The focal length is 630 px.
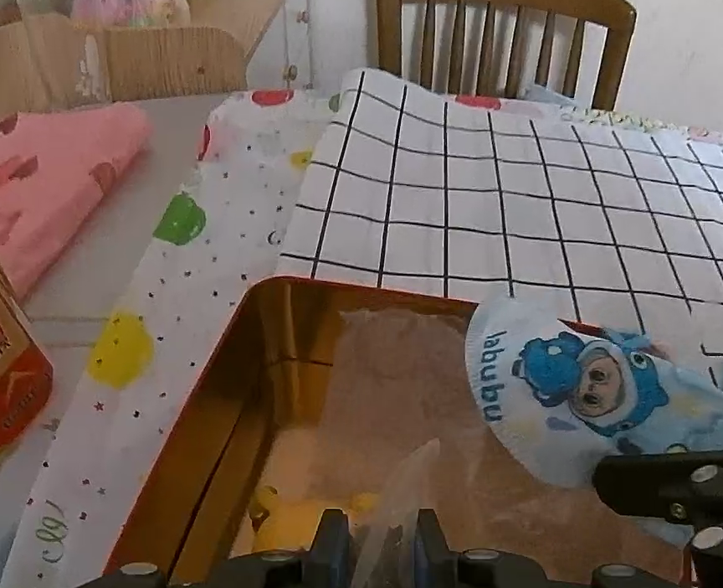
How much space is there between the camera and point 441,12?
110.9 cm

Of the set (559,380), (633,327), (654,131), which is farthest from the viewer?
(654,131)

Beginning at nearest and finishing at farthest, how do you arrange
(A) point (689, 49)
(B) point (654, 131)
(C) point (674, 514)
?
1. (C) point (674, 514)
2. (B) point (654, 131)
3. (A) point (689, 49)

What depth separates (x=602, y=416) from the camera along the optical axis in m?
0.174

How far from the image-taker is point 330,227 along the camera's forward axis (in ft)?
1.322

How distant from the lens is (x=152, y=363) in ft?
1.064

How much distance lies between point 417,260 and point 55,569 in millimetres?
270

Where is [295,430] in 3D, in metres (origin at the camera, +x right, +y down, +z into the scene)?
(-0.032, 0.066, 0.301)

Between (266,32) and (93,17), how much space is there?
0.217 metres

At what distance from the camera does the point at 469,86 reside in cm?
118.3

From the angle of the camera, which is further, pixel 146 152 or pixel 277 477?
pixel 146 152

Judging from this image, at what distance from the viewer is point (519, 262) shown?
0.389 meters

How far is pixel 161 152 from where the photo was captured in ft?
1.640

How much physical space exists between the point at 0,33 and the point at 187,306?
0.440 m

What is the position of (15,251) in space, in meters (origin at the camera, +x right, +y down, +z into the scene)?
(-0.232, -0.035, 0.376)

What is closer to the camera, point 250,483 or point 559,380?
point 559,380

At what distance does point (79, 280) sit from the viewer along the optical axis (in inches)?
15.04

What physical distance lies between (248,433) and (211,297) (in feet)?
0.358

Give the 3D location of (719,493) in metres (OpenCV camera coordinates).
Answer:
(0.081, 0.043, 0.119)

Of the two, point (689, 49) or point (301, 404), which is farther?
point (689, 49)

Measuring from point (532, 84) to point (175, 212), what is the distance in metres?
0.890

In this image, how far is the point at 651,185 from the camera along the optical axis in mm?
469

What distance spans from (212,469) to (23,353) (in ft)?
0.385
